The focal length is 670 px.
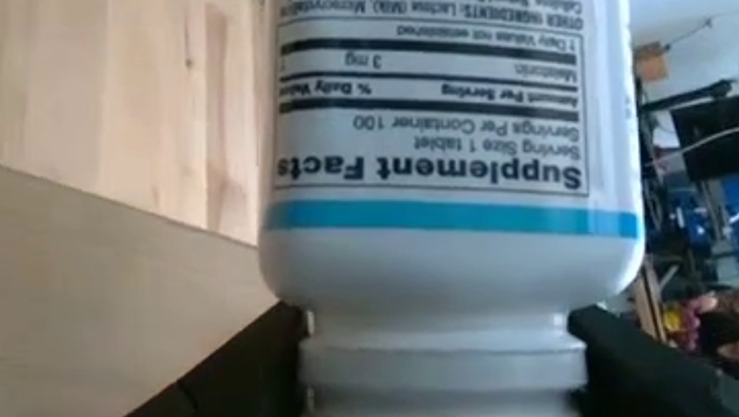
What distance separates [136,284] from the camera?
18.4 cm

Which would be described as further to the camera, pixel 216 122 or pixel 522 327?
pixel 216 122

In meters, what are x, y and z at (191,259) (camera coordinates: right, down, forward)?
(-0.054, 0.016, 0.205)

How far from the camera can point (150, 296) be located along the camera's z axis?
0.19 metres

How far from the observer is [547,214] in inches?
3.12

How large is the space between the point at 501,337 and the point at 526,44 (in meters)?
0.04

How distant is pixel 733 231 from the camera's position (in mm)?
3438

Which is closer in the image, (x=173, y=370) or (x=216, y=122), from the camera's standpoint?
(x=173, y=370)

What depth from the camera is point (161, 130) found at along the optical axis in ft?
1.39

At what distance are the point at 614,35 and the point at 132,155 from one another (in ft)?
1.18

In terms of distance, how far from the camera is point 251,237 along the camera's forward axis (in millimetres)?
487

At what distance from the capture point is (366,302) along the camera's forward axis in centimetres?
8.1

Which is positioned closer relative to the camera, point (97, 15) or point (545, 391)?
point (545, 391)

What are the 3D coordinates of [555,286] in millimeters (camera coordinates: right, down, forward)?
(22, 9, 80)

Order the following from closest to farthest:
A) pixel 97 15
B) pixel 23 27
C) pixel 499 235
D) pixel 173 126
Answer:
pixel 499 235 < pixel 23 27 < pixel 97 15 < pixel 173 126

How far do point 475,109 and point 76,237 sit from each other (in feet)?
0.42

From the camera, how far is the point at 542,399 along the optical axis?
8.1cm

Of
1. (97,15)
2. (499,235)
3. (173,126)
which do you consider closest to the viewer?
(499,235)

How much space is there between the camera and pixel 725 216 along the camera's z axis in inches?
134.72

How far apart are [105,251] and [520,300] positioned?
0.13 metres

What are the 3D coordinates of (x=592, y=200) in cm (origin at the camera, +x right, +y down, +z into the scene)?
(2.7, -0.1, 8.1)

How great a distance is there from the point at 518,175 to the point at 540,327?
1.9 cm
